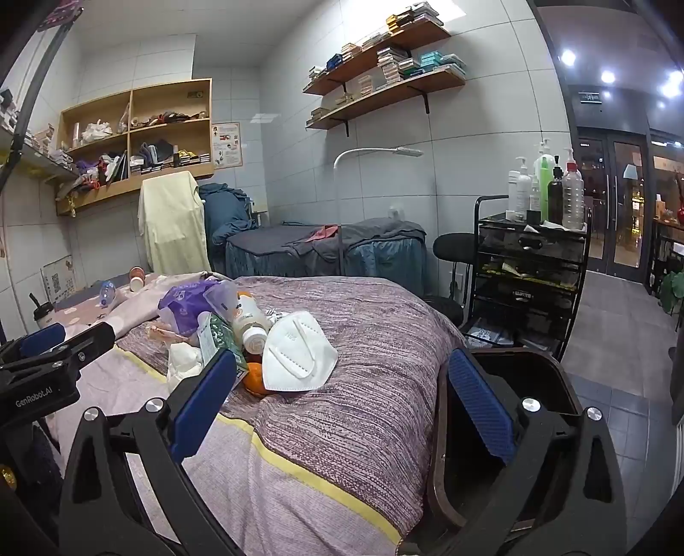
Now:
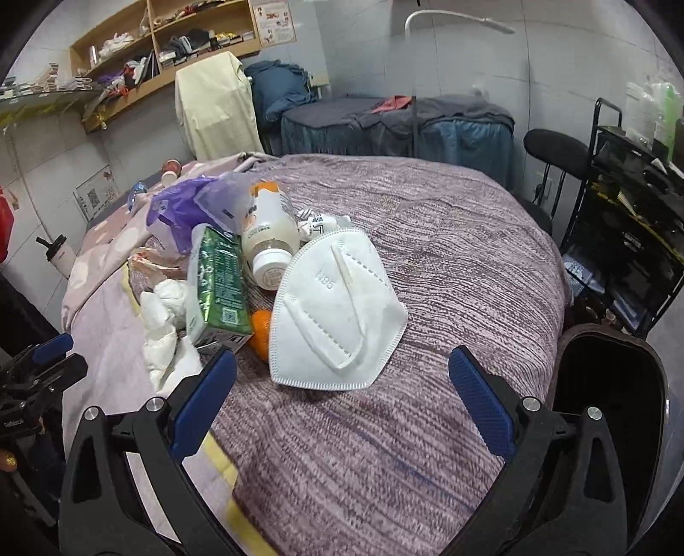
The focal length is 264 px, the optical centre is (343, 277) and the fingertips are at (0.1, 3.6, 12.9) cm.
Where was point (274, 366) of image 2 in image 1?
[266, 381]
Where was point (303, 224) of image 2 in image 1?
[270, 317]
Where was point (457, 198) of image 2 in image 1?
[365, 296]
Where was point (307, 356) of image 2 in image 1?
[284, 374]
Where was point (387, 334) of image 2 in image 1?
[327, 362]
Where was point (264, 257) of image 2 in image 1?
[250, 331]
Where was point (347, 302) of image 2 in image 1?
[304, 346]
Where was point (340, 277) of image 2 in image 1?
[299, 334]
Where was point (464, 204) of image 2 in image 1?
[370, 298]
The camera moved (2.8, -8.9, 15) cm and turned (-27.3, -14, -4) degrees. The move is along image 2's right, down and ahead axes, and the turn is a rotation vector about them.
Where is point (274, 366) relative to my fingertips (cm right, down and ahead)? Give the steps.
Match in image 1: (266, 381)
Lens distortion: small
With the camera's turn undone = (266, 381) rotated by (27.3, 14, 4) degrees = (334, 245)
Shift in y = 245 - 366 = -121 px
Pixels from centre = 245 - 277 = -32 px
Depth = (focal length · move down - pixels from centre · move ahead) / shift = (264 · (-8.9) - (-32) · 15) / (-121) = (-2349.6 - (-480)) / (-121) = -1869.6 / (-121) = 15.5 cm
Right of the camera ≈ -4.3 cm
Down from the camera ≈ 5.6 cm
From the fingertips = (right, down, depth) - fingertips = (-4.3, 5.6, 15.5) - (0.1, 3.6, 12.9) = (-4.4, 2.0, 2.6) cm
Would closing now pinch that exact spot? no
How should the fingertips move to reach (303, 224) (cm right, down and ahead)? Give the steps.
Match in image 1: (270, 317)
Lens distortion: too large to triangulate
Depth ≈ 26.2 cm
Right of the camera = (x - centre x) · depth / focal length = (303 - 343) · 26.2 / 264 = -4.0 cm
Down from the camera = (y - centre y) · depth / focal length = (224 - 277) · 26.2 / 264 = -5.3 cm
From the fingertips = (right, down, depth) - fingertips = (-4.0, -5.3, 26.2) - (0.1, 3.6, 12.9) = (-4.1, -8.9, 13.3) cm
Would closing now pinch that exact spot? no
